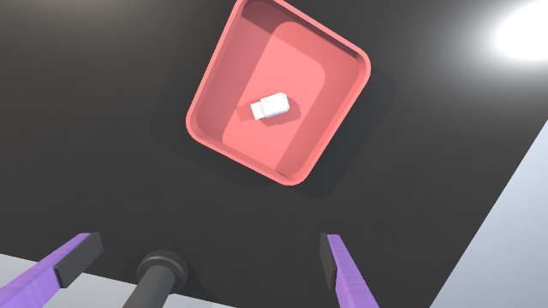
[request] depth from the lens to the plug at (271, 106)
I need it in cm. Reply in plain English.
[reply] In camera coordinates, the plug at (271, 106) has a depth of 35.5 cm.
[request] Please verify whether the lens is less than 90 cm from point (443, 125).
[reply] yep
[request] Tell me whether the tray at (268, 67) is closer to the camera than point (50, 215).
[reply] yep
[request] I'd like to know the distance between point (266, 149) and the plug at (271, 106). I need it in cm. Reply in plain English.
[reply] Taking depth into account, point (266, 149) and the plug at (271, 106) are 7.4 cm apart.
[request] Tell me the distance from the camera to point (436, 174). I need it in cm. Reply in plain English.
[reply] From the lens, point (436, 174) is about 40.4 cm away.
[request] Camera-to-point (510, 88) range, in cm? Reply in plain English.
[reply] Point (510, 88) has a depth from the camera of 36.3 cm.
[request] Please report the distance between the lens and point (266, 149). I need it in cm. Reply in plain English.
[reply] Point (266, 149) appears at a camera distance of 39.1 cm.
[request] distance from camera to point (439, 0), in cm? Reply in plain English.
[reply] The distance between the lens and point (439, 0) is 33.0 cm.
